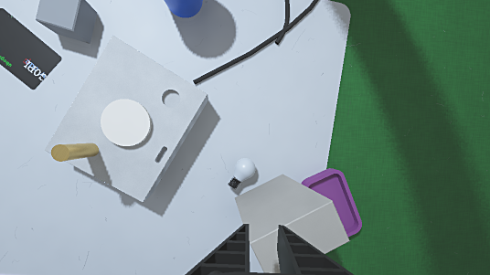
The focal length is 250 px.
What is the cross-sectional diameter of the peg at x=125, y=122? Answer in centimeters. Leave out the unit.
5
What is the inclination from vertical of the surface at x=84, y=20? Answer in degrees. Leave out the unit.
0
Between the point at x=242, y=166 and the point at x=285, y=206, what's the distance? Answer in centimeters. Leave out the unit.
10
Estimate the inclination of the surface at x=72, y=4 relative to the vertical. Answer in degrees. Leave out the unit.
89
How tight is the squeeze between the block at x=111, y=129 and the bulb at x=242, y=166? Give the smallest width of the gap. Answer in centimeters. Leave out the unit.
7
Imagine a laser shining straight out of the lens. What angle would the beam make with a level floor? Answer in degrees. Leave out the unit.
83
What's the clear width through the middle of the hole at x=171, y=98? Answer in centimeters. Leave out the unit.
2
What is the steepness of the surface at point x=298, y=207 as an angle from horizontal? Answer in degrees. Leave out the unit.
90
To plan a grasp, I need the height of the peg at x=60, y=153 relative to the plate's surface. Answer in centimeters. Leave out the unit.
6
